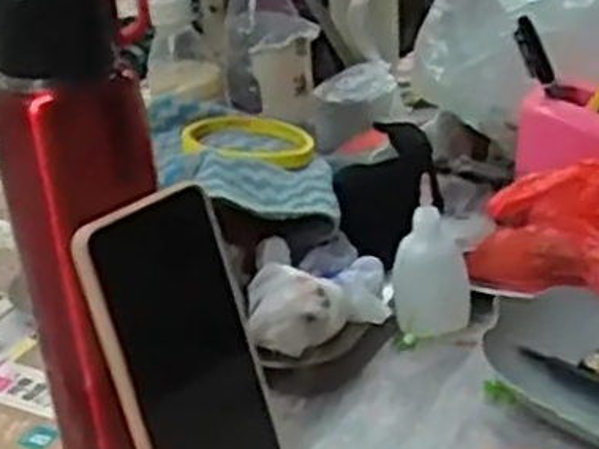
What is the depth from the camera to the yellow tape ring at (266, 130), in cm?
74.2
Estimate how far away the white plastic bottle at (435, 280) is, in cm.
63.9
